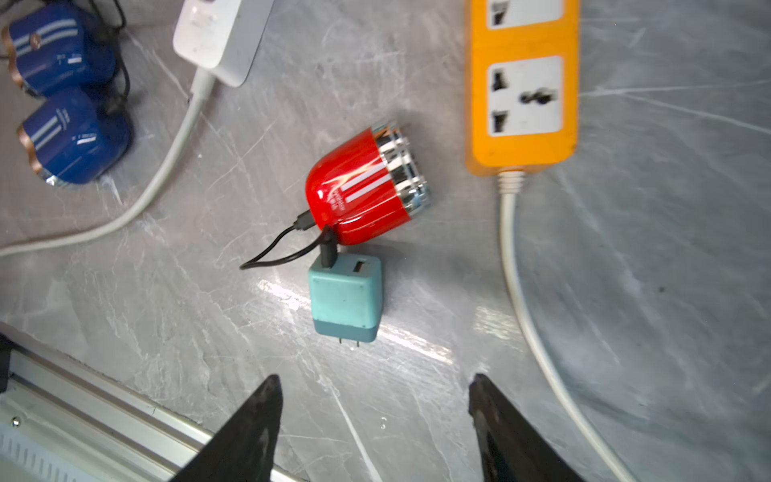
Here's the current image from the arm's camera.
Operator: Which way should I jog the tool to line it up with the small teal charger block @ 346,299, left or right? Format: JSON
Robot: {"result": "left"}
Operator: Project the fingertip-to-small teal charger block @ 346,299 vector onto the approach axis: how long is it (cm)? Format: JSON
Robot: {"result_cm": 6.2}
